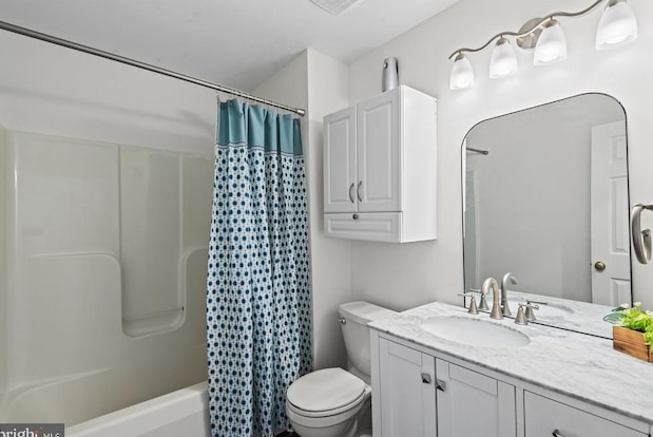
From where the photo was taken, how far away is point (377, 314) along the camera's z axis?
6.25 ft

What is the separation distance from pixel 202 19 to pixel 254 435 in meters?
2.44

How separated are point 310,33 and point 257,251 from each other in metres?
1.35

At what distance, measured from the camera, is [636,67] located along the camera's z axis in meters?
1.14

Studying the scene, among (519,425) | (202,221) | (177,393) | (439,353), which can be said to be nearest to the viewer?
(519,425)

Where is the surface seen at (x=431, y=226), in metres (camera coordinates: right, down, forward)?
(0.59, 0.04, 1.75)

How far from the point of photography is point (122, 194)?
2.19m

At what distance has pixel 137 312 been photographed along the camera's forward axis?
7.28 ft

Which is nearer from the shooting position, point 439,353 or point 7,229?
point 439,353

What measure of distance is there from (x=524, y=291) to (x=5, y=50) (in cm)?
309

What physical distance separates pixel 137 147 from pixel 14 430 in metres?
1.71

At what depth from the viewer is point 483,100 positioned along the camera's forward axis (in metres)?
1.59

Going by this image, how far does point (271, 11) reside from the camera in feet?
5.67

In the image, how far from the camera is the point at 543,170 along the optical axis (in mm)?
1398

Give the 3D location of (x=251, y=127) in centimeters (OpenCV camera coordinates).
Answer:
(-44, -53, 187)

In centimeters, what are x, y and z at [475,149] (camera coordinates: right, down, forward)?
(76, -35, 163)

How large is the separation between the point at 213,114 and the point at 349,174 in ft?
4.92

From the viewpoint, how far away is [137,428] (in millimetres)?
1451

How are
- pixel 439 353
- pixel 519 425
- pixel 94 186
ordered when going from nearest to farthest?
pixel 519 425
pixel 439 353
pixel 94 186

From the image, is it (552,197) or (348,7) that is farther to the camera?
(348,7)

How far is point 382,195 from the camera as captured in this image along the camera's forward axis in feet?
5.50

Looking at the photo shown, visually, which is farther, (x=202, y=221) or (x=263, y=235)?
(x=202, y=221)

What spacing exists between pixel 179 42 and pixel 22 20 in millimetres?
787
